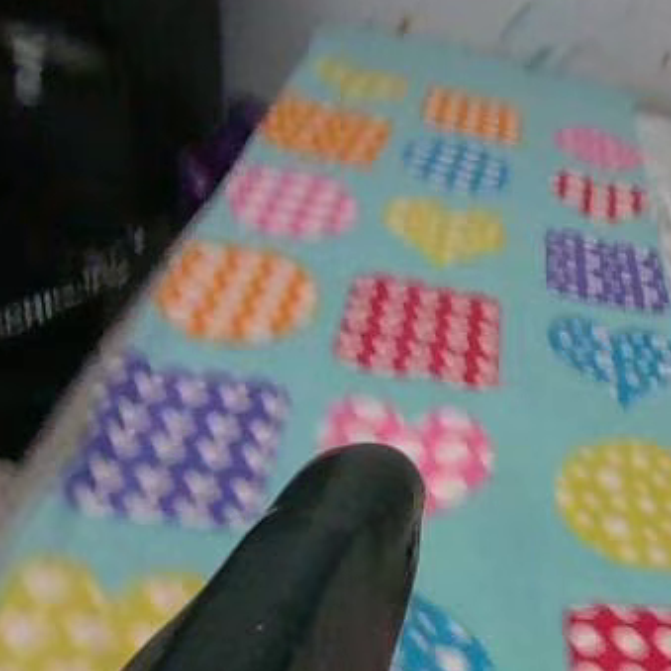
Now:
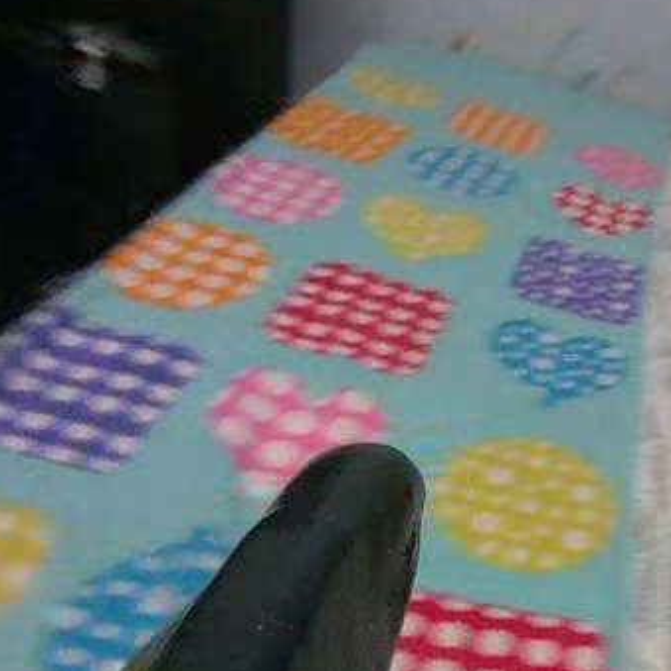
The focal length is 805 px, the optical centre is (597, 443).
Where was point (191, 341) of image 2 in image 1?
[269, 373]
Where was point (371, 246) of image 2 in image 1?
[401, 253]
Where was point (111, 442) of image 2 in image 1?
[230, 490]
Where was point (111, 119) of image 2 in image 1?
[56, 129]
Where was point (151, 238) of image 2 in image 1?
[188, 263]
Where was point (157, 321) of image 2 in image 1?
[228, 354]
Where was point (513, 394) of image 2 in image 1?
[591, 395]
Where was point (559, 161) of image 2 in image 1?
[542, 146]
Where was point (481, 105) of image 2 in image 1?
[449, 92]
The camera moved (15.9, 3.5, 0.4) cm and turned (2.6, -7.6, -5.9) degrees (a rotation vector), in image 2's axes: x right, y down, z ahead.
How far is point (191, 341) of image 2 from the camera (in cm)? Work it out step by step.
Match in image 1: (269, 373)
Lens distortion: small
Corrected for the turn = (269, 373) rotated by (-2.6, 7.6, 5.9) degrees = (395, 385)
Shift in x = 395 - 191 = 204 px
Pixels from centre = 395 - 597 = -202 px
Depth = (focal length * move right - pixels from centre * move ahead) / shift = (805 * 15.9 - (-202) * 0.4) / 204 = (12799.5 - (-80.8)) / 204 = 12880.3 / 204 = 63.1 cm
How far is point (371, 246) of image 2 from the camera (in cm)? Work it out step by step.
Match in image 1: (401, 253)
Lens distortion: small
Corrected for the turn = (401, 253) rotated by (-2.6, 7.6, 5.9) degrees = (530, 282)
Shift in x = 530 - 371 = 159 px
Pixels from centre = 530 - 597 = -67 px
Depth = (focal length * move right - pixels from centre * move ahead) / shift = (805 * 15.9 - (-67) * 0.4) / 159 = (12799.5 - (-26.8)) / 159 = 12826.3 / 159 = 80.7 cm
